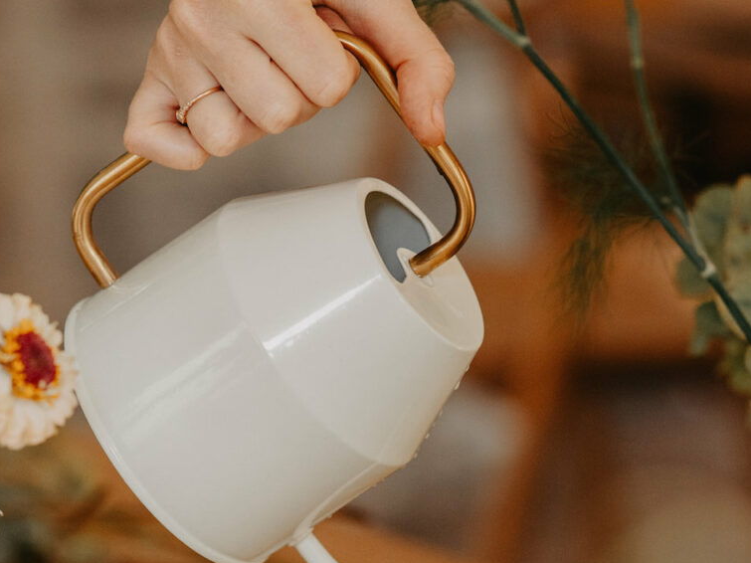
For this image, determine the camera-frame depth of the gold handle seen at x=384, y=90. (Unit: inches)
Looks like 42.0 inches.
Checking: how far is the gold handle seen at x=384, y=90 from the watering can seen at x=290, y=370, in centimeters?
Best guess: 13.8 centimeters.
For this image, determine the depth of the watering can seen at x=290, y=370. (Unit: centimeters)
It's 100.3 centimeters away.
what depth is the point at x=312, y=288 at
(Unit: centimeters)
About 100.1 centimeters from the camera.
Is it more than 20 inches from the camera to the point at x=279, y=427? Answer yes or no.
Yes.
